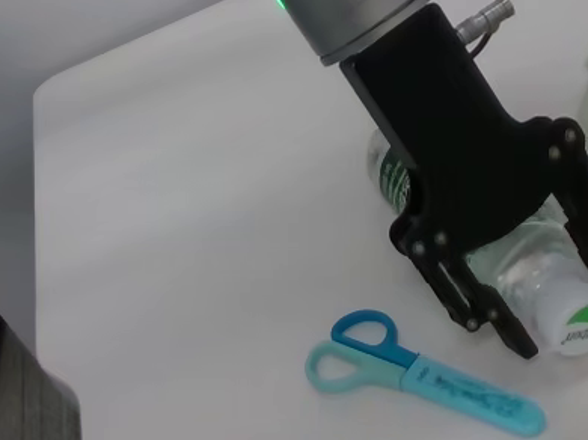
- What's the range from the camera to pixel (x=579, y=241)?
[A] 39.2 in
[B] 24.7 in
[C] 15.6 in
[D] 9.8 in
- C
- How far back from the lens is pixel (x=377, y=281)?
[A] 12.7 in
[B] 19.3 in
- B
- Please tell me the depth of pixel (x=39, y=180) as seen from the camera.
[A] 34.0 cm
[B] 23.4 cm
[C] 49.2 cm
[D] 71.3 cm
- D
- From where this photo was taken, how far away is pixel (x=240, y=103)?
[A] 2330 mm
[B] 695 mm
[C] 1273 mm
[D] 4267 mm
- B
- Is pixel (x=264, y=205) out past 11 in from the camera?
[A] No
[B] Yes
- B
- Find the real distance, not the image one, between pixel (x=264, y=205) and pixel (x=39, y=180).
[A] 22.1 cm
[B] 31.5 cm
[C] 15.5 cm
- A
